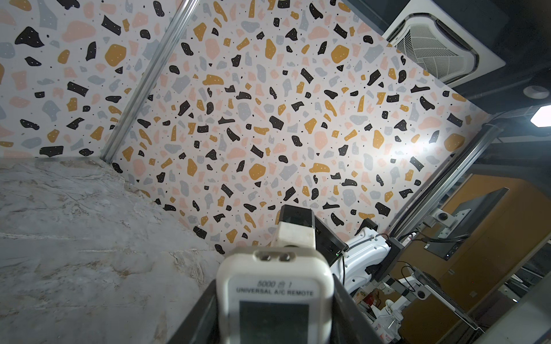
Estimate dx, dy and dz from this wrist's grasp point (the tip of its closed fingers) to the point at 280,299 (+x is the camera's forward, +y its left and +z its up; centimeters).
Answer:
(-1.8, -0.4, 0.8)

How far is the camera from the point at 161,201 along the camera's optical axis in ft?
2.492

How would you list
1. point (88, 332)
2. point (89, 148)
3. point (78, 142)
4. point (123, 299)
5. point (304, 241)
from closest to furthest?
point (304, 241) → point (88, 332) → point (123, 299) → point (78, 142) → point (89, 148)

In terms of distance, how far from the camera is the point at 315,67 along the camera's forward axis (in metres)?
0.701

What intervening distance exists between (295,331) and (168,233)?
642 mm

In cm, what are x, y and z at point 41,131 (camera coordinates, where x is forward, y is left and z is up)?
(51.4, 61.2, 12.4)

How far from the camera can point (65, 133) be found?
1.864 ft

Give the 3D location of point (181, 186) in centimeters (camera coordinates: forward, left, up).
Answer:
(75.3, 35.2, -2.1)

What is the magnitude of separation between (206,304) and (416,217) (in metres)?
0.851

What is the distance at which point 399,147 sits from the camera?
2.356 feet

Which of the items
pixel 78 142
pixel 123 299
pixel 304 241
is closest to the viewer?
pixel 304 241

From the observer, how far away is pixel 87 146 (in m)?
0.650

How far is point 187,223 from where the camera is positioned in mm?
768

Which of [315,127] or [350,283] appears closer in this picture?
[350,283]

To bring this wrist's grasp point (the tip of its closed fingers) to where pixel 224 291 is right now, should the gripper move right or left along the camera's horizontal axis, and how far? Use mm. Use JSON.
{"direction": "left", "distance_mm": 18}

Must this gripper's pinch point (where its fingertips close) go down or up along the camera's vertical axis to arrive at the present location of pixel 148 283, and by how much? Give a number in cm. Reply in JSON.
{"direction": "down", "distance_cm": 16.9}

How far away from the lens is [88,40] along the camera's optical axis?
48.4 centimetres

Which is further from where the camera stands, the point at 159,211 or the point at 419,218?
the point at 419,218

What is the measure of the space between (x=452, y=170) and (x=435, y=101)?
0.238 metres

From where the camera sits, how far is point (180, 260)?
1.832 feet

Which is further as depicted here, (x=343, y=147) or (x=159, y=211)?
(x=343, y=147)

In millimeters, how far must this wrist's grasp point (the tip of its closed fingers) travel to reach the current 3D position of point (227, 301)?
25

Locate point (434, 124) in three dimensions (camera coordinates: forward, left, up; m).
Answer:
(0.700, -0.590, 0.190)

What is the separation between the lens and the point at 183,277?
20.44 inches

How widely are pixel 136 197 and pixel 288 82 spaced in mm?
646

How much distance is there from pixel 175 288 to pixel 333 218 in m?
0.563

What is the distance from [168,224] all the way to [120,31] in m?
0.540
